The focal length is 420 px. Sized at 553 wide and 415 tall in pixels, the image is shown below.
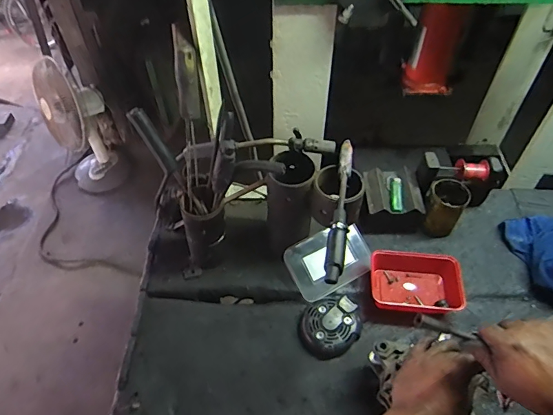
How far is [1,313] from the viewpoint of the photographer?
1.723 m

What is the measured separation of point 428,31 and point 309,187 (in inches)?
21.26

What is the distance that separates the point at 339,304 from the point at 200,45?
1.733ft

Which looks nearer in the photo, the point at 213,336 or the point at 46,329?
the point at 213,336

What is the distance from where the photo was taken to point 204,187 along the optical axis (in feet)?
2.621

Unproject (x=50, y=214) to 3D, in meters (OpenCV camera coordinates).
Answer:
(-1.145, 0.037, 2.108)

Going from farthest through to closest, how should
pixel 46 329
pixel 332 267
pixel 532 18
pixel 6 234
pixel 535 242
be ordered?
pixel 6 234 > pixel 46 329 > pixel 532 18 > pixel 535 242 > pixel 332 267

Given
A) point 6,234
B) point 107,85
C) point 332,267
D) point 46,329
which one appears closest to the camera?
point 332,267

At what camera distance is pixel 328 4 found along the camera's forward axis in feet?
2.632

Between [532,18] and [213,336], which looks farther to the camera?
[532,18]

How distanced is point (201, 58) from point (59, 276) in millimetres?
1577

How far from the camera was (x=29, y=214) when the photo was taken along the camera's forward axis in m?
2.494

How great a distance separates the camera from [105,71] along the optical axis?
2.101 m

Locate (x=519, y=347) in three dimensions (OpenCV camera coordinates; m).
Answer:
(0.273, 0.157, 0.467)

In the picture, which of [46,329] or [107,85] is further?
[107,85]

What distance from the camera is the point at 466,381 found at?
55.8cm

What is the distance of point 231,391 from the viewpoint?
2.415 feet

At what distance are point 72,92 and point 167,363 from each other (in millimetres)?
1542

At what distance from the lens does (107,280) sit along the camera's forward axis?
1.910 meters

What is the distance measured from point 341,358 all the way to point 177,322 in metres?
0.322

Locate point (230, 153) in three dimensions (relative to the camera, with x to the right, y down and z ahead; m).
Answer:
(-0.073, -0.086, 0.661)

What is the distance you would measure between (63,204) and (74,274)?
45.5cm

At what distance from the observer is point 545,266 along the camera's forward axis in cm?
80.5
